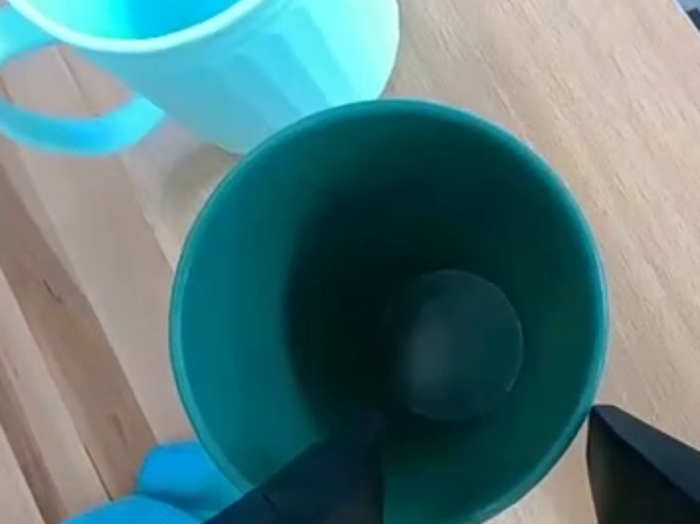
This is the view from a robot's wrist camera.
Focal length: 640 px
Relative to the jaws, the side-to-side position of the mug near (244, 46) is fifty-two millimetres left.
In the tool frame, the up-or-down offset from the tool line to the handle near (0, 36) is sixty-seven millimetres up.
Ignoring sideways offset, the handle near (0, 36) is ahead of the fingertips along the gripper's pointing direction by seventy-three millimetres.
